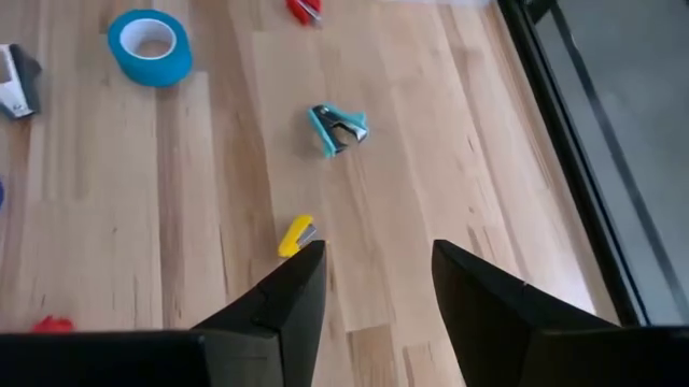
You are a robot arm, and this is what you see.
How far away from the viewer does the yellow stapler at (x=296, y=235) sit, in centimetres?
~27.9 centimetres
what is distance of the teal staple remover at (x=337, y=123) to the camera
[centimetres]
~32.2 centimetres
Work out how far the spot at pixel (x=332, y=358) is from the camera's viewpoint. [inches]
~10.7 inches
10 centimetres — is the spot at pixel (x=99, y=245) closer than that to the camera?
no
